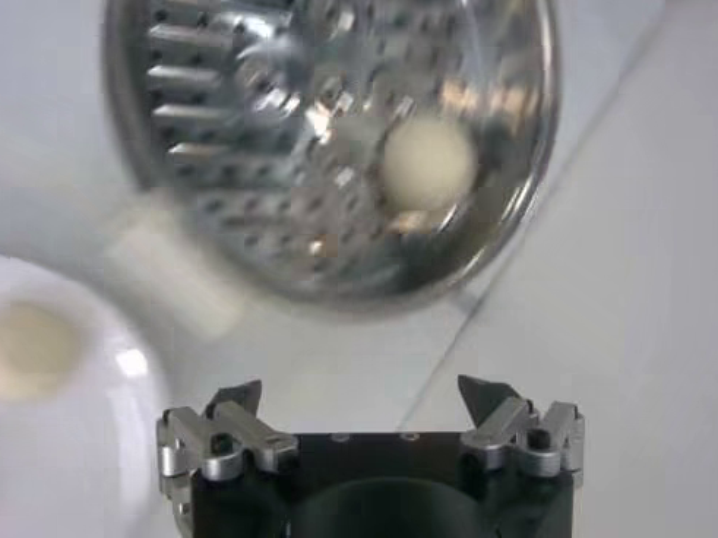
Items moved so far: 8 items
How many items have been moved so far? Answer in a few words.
8 items
Could you estimate how far the spot at pixel 429,237 is from the camera? (in centimeters)
approx. 37 cm
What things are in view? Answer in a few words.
perforated metal pan, white plate, two round cream items, pale blurry block, gripper
How much distance separates the camera from the steamer at 236,161? (in centimeters)
approx. 32 cm
How far is the plate at 89,423 from me, looking through this camera? (in centimeters)
approx. 42 cm
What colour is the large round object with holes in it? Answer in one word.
silver
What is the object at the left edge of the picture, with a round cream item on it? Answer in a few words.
a white plate
Depth reading at the spot at pixel 275,164? (in centimeters)
approx. 33 cm
